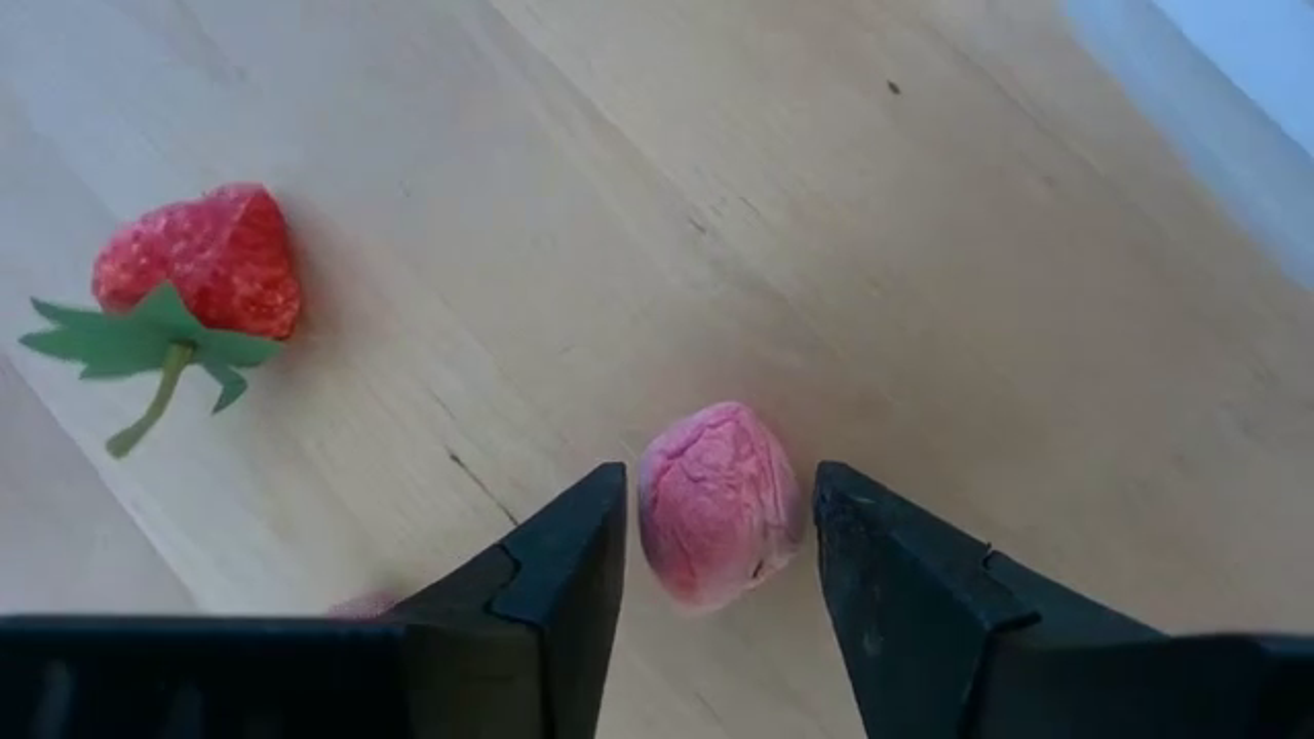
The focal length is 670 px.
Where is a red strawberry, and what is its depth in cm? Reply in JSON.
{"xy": [194, 278], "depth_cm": 11.4}
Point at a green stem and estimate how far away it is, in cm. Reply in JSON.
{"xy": [175, 366], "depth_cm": 12.2}
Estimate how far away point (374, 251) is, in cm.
13.4
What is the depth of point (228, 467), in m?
0.145
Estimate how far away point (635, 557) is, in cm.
8.6
